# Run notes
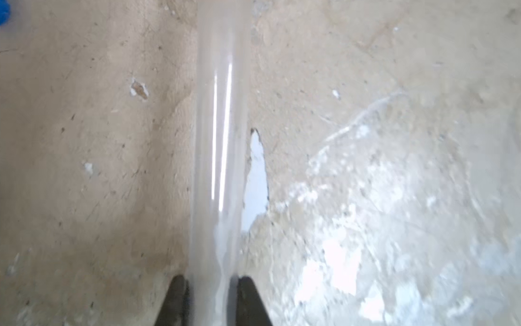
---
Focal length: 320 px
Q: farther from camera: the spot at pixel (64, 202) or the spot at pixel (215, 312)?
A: That's the spot at pixel (64, 202).
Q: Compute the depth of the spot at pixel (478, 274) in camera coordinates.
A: Its depth is about 15.1cm.
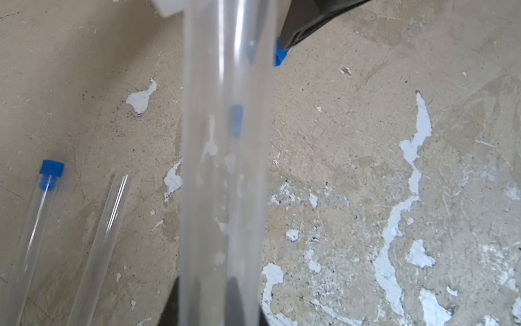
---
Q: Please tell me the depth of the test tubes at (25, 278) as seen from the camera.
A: Close to 22.1cm.
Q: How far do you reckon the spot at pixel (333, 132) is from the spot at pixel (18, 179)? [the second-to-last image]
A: It comes to 13.7cm.
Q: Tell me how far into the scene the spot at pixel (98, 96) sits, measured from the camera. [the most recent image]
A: That's 25.5cm.
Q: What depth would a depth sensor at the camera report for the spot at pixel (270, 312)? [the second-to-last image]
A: It's roughly 14.2cm from the lens.
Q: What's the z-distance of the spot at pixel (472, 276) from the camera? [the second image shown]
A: Approximately 22.7cm.
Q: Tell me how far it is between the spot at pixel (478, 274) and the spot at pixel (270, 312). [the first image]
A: The distance is about 8.5cm.
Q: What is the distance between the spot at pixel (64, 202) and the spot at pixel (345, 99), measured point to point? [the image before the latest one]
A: roughly 12.7cm
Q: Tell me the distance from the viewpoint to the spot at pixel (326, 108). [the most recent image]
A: About 25.3cm from the camera.
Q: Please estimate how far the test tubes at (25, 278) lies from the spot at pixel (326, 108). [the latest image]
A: About 25.3cm, straight-line.
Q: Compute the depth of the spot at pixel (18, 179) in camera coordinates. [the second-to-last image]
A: It's 12.6cm away.
